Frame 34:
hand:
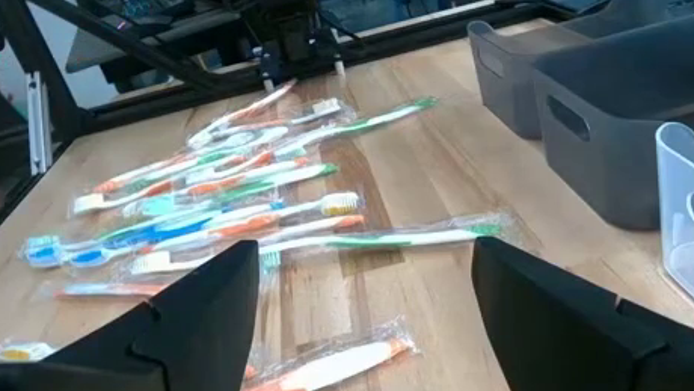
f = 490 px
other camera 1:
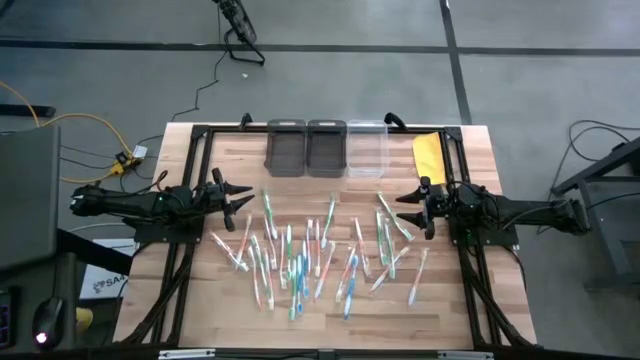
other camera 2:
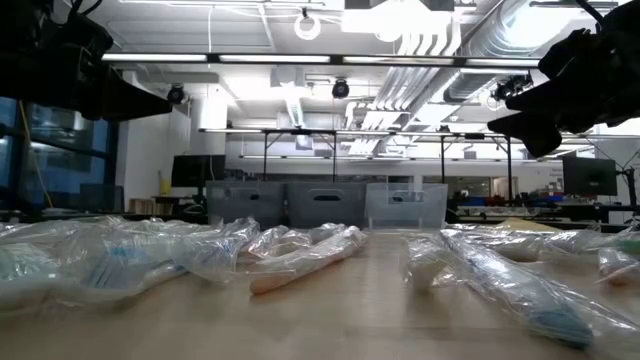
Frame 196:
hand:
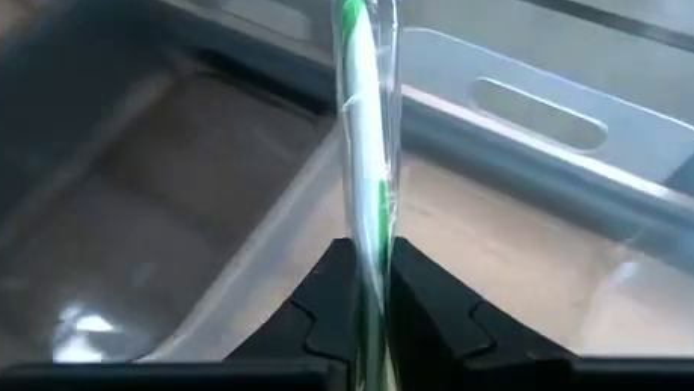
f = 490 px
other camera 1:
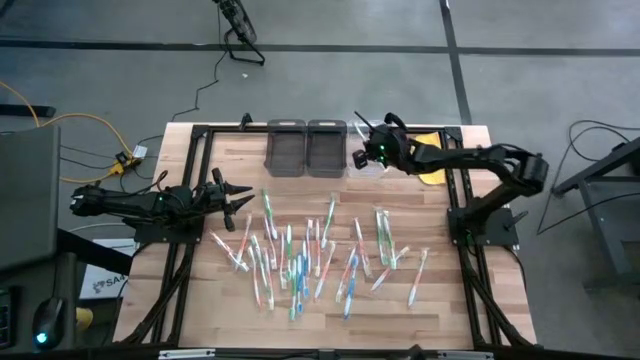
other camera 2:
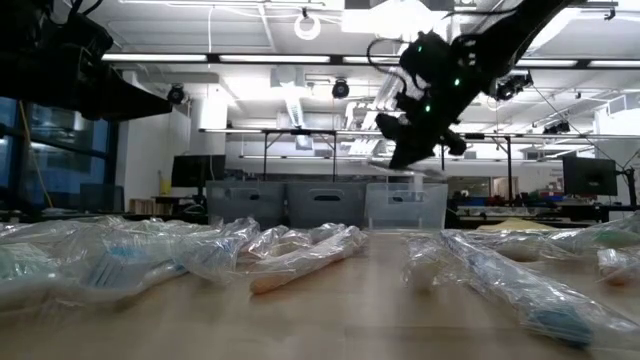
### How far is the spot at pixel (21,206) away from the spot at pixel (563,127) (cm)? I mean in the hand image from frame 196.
approx. 30.0 cm

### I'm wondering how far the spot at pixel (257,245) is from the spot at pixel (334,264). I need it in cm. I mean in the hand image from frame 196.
approx. 15.9 cm

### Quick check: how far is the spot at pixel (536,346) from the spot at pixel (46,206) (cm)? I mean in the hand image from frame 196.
approx. 26.8 cm

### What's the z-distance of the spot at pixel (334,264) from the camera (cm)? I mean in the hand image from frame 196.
approx. 8.9 cm

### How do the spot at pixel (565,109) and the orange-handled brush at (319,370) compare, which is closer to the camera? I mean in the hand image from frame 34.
the orange-handled brush at (319,370)

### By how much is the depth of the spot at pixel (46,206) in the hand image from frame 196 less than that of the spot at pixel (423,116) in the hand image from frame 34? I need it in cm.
24.8 cm

